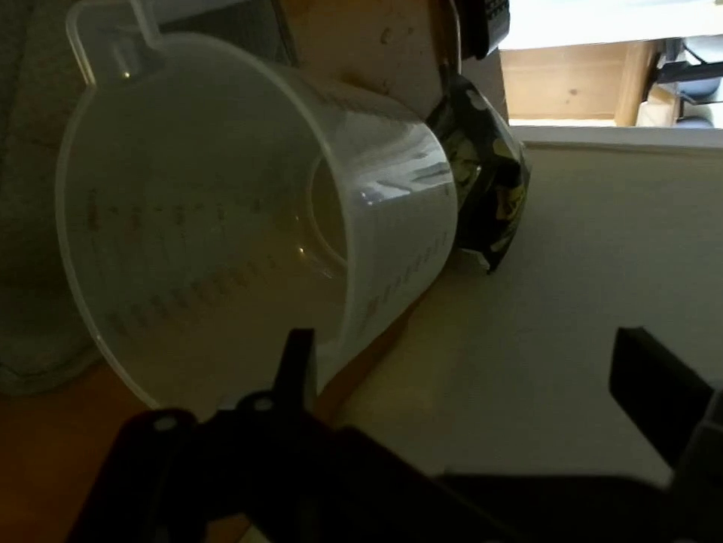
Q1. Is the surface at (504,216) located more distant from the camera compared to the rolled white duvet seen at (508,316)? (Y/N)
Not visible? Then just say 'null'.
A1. null

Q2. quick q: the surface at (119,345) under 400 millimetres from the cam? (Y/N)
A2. Y

